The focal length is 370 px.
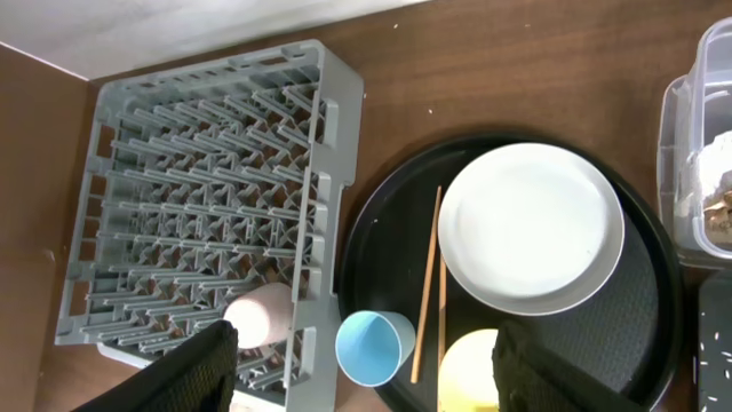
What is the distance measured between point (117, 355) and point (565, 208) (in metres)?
0.758

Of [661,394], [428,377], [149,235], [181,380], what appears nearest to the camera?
[181,380]

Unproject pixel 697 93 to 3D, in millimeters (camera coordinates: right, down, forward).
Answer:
(268, -90, 295)

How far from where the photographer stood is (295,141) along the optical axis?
1.760 feet

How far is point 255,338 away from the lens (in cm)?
41.6

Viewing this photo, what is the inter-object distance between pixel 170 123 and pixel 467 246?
574mm

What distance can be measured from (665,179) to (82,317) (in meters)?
0.878

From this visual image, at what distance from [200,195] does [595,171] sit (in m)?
0.582

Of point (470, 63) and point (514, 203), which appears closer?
point (514, 203)

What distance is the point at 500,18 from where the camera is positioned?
0.471 m

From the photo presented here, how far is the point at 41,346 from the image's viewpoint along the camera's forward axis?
0.824 meters

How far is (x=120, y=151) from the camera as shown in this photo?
69.2cm

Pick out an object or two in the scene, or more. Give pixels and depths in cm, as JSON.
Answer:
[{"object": "white plate", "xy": [532, 227], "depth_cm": 41.5}]

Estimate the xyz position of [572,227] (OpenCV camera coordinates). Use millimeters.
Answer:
(226, 24, 398)

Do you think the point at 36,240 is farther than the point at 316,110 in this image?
Yes

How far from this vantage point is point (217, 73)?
583 millimetres

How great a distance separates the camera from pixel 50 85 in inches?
32.98

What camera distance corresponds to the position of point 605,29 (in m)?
0.417
